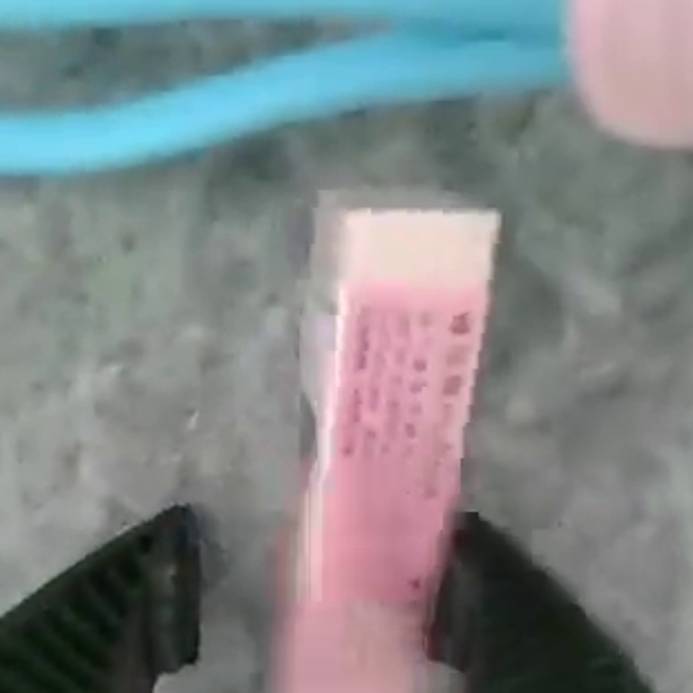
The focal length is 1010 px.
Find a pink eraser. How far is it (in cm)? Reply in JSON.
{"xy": [381, 454], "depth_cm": 11.3}
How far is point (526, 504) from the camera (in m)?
0.131
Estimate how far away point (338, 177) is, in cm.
11.4
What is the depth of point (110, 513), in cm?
12.0
